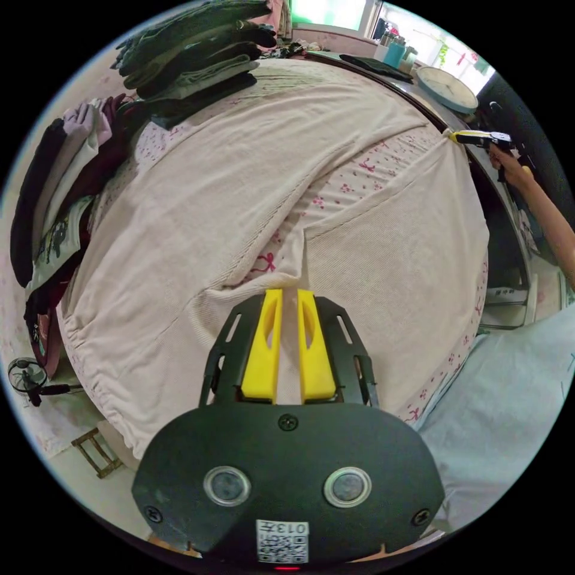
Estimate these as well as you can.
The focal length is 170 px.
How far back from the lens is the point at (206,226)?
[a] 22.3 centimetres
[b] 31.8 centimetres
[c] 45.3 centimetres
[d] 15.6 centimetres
[d]
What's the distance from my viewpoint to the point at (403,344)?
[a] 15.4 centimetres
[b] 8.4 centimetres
[a]
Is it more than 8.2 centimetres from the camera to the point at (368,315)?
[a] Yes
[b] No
[a]
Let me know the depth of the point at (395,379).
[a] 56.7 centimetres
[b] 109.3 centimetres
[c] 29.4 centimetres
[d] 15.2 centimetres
[d]
